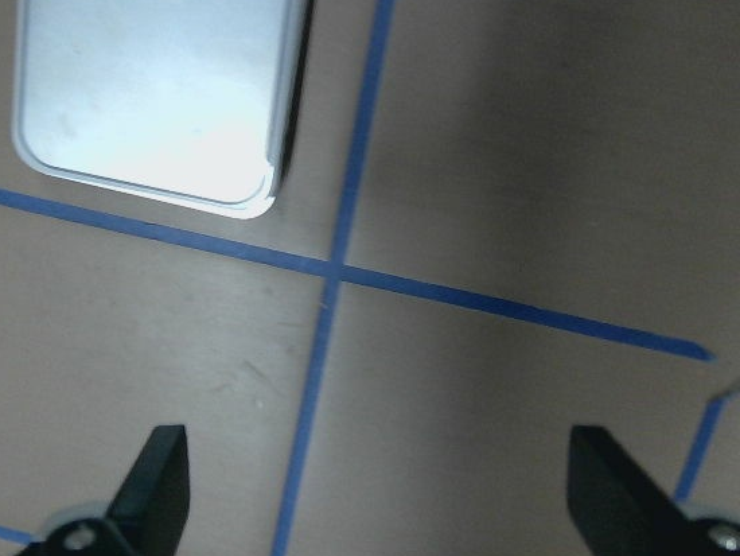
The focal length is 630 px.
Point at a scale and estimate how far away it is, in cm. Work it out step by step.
Position in the image: (155, 58)
Edge pixels: (17, 55), (300, 68)
Span in pixels = √((300 - 17)² + (68 - 55)²) = 283 px
Real span ≈ 16.2 cm
Depth = focal length · real span / span in pixels = 630 · 16.2 / 283 = 36.1 cm
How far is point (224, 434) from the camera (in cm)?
41.6
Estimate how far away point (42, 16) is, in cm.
35.2
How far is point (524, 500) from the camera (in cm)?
41.5
